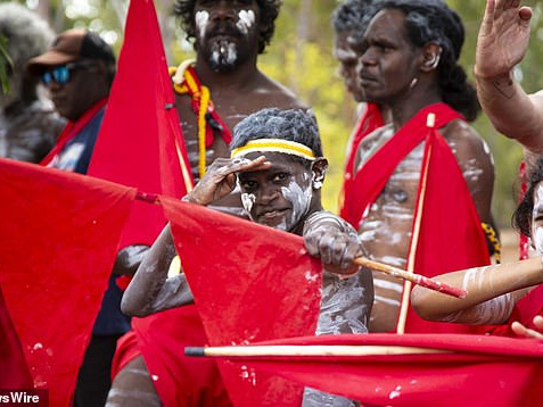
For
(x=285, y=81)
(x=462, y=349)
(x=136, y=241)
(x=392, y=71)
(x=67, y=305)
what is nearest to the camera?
(x=462, y=349)

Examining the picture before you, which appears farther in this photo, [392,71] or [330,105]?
[330,105]

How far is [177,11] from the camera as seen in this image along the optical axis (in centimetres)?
1137

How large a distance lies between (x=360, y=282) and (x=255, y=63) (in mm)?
3102

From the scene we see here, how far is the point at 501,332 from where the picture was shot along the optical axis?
8067 millimetres

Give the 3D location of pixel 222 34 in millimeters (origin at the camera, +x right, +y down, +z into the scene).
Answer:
(-226, -782, 10829)

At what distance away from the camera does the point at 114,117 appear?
33.5 ft

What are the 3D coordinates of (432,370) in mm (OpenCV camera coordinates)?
(457, 475, 6666)

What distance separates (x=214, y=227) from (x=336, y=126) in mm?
31800

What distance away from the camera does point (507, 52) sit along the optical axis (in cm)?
878

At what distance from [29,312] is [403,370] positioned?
74.0 inches

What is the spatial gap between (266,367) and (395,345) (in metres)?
0.38

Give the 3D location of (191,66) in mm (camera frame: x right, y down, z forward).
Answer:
(-377, -649, 11072)

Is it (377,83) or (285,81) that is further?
(285,81)

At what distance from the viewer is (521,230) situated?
852 centimetres

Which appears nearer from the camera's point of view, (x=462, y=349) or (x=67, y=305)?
(x=462, y=349)

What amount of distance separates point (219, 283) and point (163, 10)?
19.0 meters

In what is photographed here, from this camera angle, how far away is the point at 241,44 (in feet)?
35.7

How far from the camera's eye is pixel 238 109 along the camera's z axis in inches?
422

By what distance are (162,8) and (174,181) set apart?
17.3 metres

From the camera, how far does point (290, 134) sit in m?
8.29

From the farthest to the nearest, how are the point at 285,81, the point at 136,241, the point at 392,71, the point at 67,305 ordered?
the point at 285,81 → the point at 392,71 → the point at 136,241 → the point at 67,305

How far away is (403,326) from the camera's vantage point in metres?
10.5
